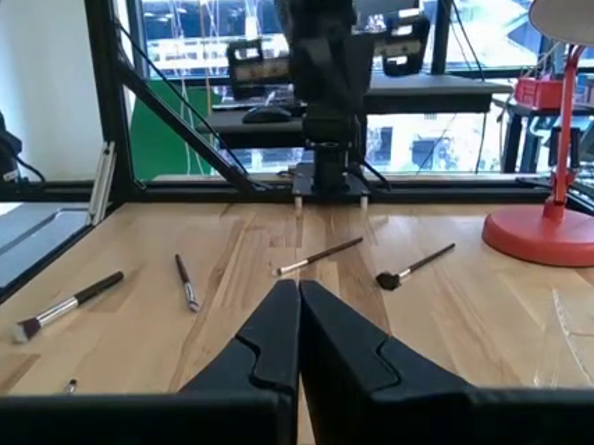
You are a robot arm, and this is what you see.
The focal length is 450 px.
Which vertical edge of the frame is not the closest one to the dark handle located at (114, 280), left or right? right
To bring the silver ferrule located at (61, 309) to the middle of the view, should the viewport pan left or right? left
Which image half, right or left, should the arm drop a lid in so it is on the other side from the dark handle located at (114, 280)? right
If the camera panned left, would the brush located at (27, 328)'s distance from the centre of the view grow? no
